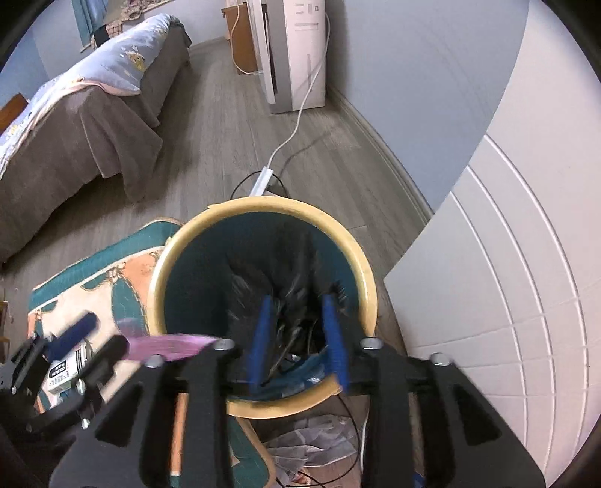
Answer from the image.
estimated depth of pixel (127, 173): 59.3 cm
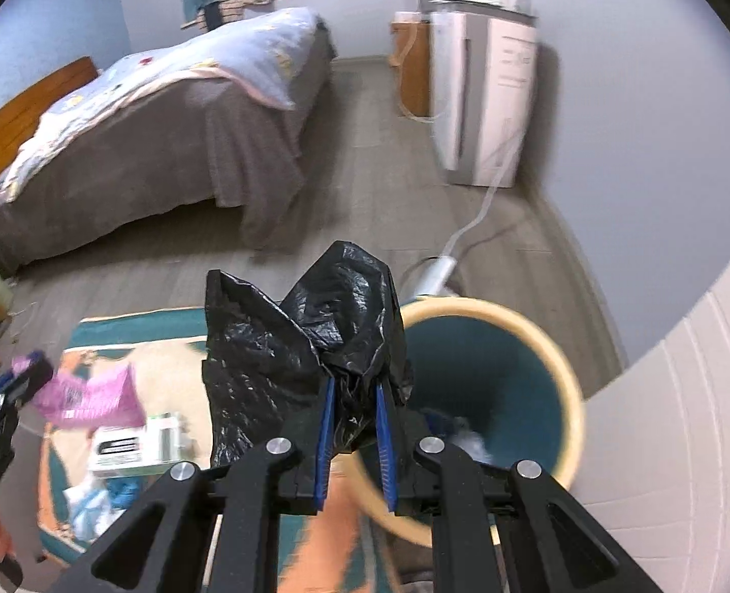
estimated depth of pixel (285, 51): 76.9 cm
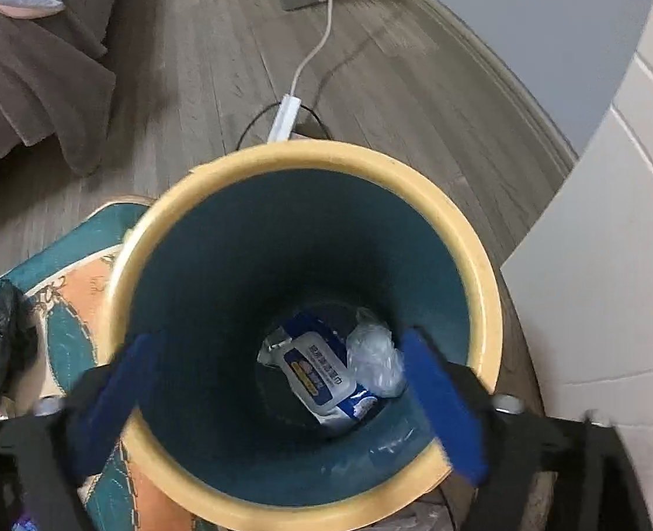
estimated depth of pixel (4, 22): 34.5 cm
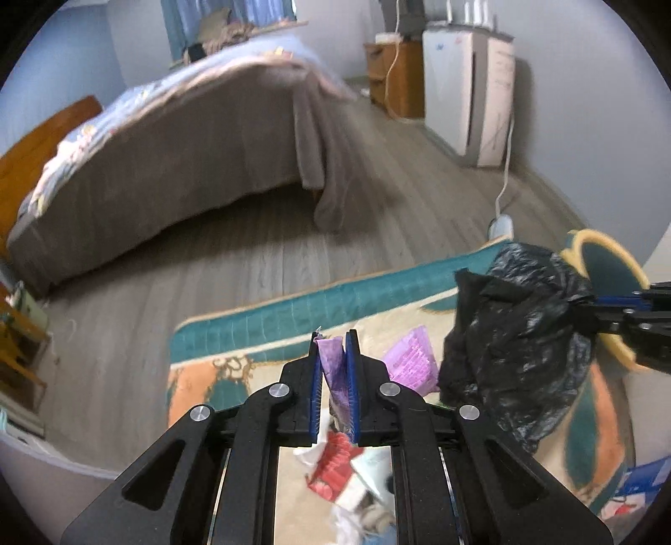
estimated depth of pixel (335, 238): 70.7 cm
